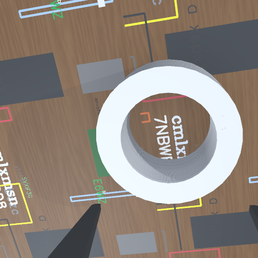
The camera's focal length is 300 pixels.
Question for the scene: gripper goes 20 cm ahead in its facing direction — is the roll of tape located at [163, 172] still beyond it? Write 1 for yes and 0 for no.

0

